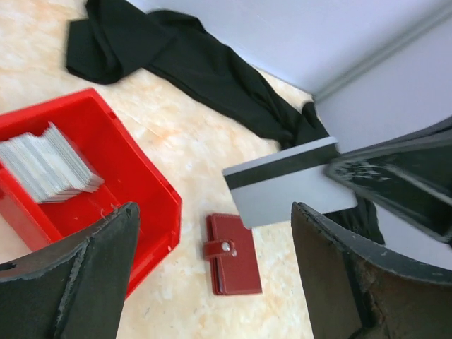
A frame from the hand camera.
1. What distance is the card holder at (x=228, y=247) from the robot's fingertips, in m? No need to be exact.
approximately 0.24 meters
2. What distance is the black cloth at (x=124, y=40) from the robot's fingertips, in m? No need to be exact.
approximately 0.38 meters
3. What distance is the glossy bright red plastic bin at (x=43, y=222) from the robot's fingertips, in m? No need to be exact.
approximately 0.14 meters
